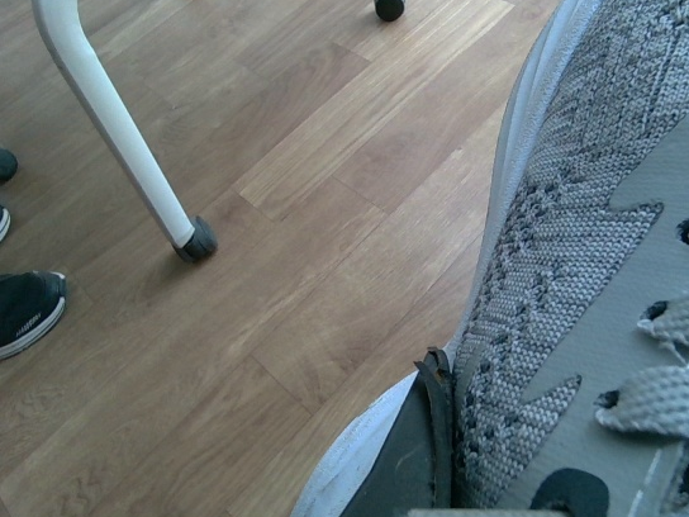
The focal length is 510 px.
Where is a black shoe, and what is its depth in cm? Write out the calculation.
Pixel: (27, 307)
Edge pixels: (33, 271), (33, 344)
Apparent size = 344 - 271 = 73 px
True size ~ 9.5 cm
Distance = focal length * true size / apparent size = 510 * 9.5 / 73 = 66.4 cm
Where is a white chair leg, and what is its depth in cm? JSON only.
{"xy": [107, 110], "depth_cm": 48.8}
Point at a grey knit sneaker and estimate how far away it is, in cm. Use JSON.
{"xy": [571, 236], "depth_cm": 8.0}
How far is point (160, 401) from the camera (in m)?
0.601
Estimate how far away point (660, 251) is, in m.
0.071
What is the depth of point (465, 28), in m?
0.842
